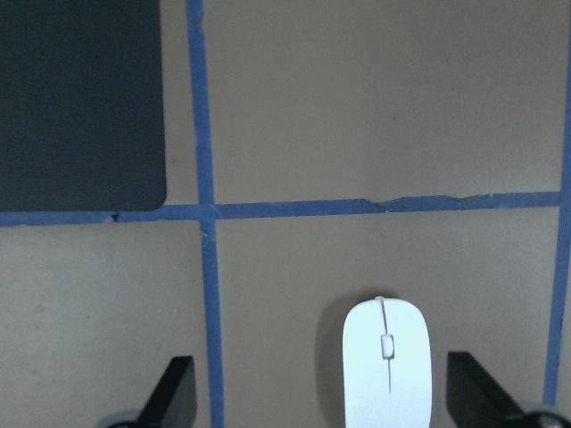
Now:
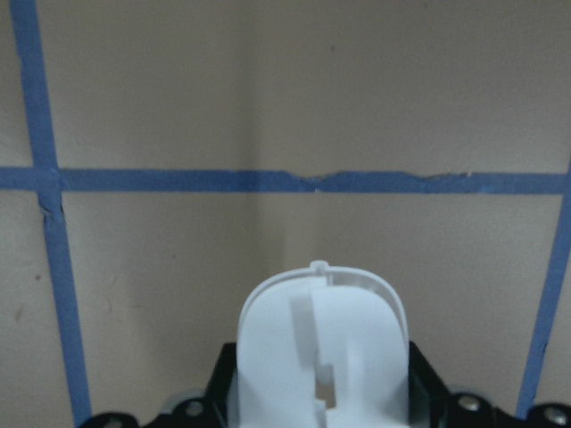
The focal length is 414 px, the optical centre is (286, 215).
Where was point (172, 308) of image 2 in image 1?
[287, 300]
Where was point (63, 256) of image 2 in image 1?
[213, 265]
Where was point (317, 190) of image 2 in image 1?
[386, 211]
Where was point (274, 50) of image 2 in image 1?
[356, 120]
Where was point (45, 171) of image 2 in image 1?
[206, 206]
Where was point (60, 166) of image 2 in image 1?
[216, 202]
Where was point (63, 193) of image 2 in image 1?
[217, 221]
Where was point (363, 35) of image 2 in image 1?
[413, 107]
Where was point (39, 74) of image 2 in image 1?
[206, 143]
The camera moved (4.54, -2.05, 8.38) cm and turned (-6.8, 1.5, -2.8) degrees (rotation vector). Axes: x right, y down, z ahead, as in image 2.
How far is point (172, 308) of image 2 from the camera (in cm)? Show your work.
Same point in image 1: (287, 300)
Lens distortion: small
Without the rotation = (287, 300) rotated by (6.8, -1.5, 2.8) degrees = (273, 250)
Parallax in x = 273 - 172 = 101 px
Pixels from centre = 273 - 286 = -13 px
Depth = (focal length × move right - pixels from centre × move ahead) / parallax = (414 × 4.54 - (-13) × 8.38) / 101 = (1879.56 - (-108.94)) / 101 = 1988.5 / 101 = 19.7 cm
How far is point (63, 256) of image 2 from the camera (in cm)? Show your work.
Same point in image 1: (213, 265)
Lens distortion: small
Without the rotation = (213, 265) rotated by (6.8, -1.5, 2.8) degrees = (201, 212)
Parallax in x = 201 - 63 = 138 px
Pixels from centre = 201 - 286 = -85 px
Depth = (focal length × move right - pixels from centre × move ahead) / parallax = (414 × 4.54 - (-85) × 8.38) / 138 = (1879.56 - (-712.3)) / 138 = 2591.86 / 138 = 18.8 cm
